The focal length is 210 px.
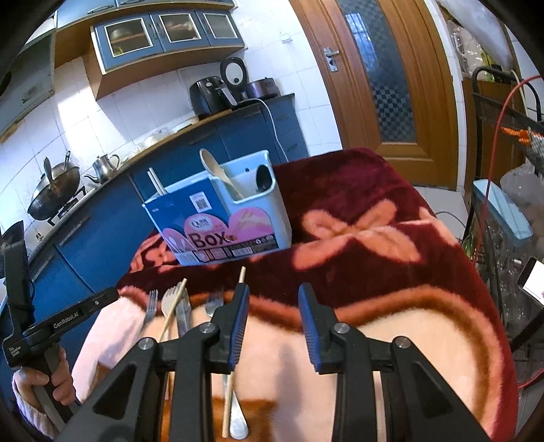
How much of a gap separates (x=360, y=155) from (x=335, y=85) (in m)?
1.059

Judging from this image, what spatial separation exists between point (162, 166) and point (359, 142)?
1.240 meters

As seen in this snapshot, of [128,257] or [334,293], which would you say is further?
[128,257]

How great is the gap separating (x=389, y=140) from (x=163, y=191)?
1.391 metres

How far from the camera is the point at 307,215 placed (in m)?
0.309

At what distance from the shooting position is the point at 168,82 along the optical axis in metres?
1.015

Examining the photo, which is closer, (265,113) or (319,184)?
(319,184)

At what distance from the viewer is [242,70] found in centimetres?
123.3

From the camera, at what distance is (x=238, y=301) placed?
10.1cm

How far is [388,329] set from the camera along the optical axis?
0.136m

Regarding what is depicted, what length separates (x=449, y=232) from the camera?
178 millimetres

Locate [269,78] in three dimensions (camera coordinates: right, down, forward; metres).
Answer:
(-0.020, -1.093, 1.144)

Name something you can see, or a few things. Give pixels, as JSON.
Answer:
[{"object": "wooden spoon", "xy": [219, 173]}]

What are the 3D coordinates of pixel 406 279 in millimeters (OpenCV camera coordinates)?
(125, 41, 163)

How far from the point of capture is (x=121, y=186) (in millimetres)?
587

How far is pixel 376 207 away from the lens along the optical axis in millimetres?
270

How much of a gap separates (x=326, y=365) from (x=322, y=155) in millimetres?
505

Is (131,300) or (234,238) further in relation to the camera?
(131,300)
